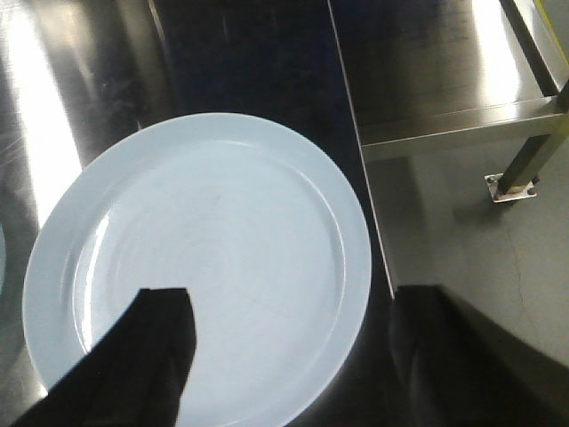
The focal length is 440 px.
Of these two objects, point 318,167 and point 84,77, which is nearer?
point 318,167

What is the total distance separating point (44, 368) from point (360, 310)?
0.515 feet

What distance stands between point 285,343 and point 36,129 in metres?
0.232

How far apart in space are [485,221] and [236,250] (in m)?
0.944

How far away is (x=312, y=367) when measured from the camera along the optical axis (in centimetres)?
21.6

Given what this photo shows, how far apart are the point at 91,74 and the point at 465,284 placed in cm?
90.2

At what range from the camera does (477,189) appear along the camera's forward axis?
109.8 centimetres

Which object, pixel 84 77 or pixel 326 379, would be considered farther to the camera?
pixel 84 77

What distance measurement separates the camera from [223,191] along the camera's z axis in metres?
0.271

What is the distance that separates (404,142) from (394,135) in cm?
2.0

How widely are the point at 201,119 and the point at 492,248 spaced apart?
927 mm

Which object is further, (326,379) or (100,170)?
(100,170)

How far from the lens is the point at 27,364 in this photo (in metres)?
0.242

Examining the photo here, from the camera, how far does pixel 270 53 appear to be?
320 millimetres

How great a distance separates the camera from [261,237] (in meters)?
0.255

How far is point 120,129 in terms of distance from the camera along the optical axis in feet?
1.006

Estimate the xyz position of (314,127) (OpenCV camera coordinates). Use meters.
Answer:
(0.017, -0.046, 0.285)

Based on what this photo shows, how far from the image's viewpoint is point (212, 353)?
0.759ft

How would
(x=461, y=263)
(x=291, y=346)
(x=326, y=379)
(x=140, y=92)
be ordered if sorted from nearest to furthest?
(x=326, y=379) → (x=291, y=346) → (x=140, y=92) → (x=461, y=263)

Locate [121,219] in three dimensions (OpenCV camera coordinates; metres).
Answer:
(-0.101, 0.012, 0.272)

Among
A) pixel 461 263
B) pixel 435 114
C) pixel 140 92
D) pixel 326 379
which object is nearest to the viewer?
pixel 326 379

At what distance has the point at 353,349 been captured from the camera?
0.227 m

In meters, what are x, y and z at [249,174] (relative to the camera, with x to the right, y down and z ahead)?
(-0.023, -0.015, 0.272)
